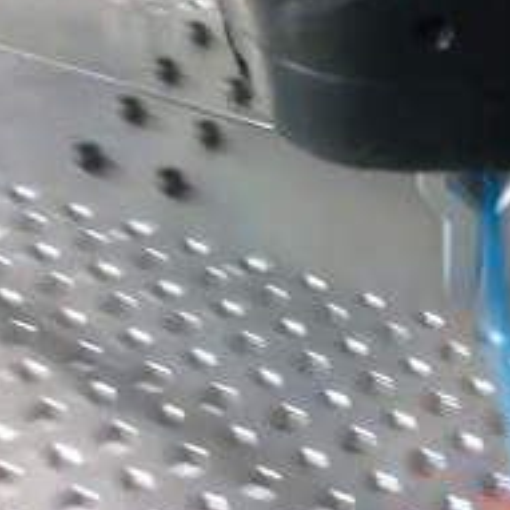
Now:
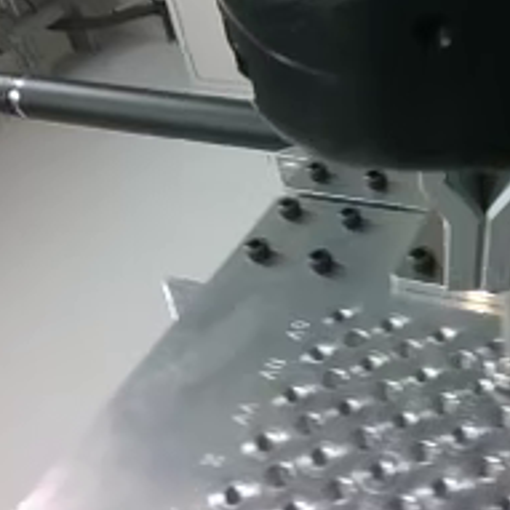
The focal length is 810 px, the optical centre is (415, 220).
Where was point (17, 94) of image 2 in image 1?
out of view
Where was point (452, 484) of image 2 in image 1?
out of view
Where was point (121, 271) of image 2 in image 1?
out of view
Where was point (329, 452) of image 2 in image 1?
out of view
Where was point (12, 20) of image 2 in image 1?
out of view
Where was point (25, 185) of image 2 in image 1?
out of view
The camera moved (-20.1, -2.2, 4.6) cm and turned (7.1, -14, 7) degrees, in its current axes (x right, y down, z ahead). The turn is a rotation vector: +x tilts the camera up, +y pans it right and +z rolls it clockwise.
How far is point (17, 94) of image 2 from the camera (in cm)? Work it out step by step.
Same point in image 1: out of view, so can't triangulate
Depth: about 55.2 cm
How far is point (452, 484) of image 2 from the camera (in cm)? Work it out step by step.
Same point in image 1: out of view, so can't triangulate
Depth: about 24.1 cm
